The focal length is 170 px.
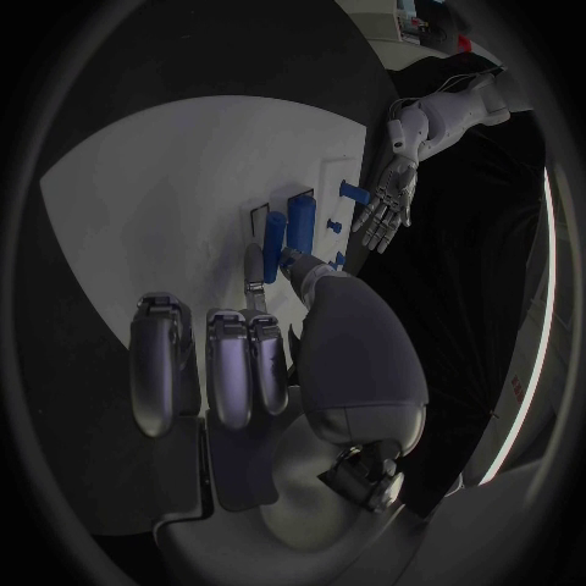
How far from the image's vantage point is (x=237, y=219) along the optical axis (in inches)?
4.65

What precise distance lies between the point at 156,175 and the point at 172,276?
5.3cm

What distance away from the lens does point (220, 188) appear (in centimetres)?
9.7

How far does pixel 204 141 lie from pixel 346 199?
0.236 meters

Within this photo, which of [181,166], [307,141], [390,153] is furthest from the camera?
[390,153]

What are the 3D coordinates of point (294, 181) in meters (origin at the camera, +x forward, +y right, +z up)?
(0.148, 0.006, 0.088)

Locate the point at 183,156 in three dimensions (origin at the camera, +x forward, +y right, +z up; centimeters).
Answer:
(7.0, -6.0, 6.2)

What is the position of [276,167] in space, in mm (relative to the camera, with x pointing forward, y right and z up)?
(124, -10, 85)

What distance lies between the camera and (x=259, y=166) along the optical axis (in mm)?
112

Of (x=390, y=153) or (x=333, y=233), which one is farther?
(x=390, y=153)

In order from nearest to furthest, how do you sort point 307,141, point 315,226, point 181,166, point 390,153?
1. point 181,166
2. point 307,141
3. point 315,226
4. point 390,153

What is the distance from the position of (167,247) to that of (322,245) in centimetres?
20.8

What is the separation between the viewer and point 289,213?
0.135 metres

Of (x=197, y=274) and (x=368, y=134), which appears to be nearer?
(x=197, y=274)

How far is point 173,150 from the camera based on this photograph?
0.064m

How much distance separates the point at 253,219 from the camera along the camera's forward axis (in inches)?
4.54

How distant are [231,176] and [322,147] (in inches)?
4.68

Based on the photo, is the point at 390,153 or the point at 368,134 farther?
the point at 390,153

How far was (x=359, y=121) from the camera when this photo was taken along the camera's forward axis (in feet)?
0.639

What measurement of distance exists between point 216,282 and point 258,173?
7.7 cm

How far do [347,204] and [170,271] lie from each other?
278 mm

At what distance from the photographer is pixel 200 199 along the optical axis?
0.090 metres

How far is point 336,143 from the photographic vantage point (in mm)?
173
